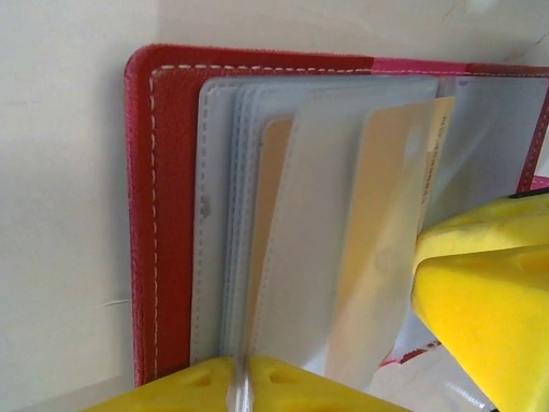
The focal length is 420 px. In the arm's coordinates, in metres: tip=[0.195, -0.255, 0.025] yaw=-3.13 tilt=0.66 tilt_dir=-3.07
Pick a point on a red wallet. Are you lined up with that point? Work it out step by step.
Red wallet: at (165, 75)
Spot straight below the gripper: (212, 351)
Error right in the image ≈ -0.009 m
Error up in the image ≈ 0.063 m
Image right, in the arm's axes = (cos(yaw), sin(yaw)) = (cos(-3.13), sin(-3.13)) = (-1.000, -0.012)
Image up, in the arm's axes = (-sin(yaw), cos(yaw)) = (0.012, -1.000)
Move = error right × image right + error up × image up = -0.009 × (-1.000, -0.012) + 0.063 × (0.012, -1.000) = (0.010, -0.063) m
Goal = tip + move = (0.195, -0.255) + (0.010, -0.063) = (0.205, -0.318) m
Distance to move = √(0.010² + (-0.063)²) = 0.064 m
Lined up (within 0.02 m)? 0.064 ≥ 0.02, so no
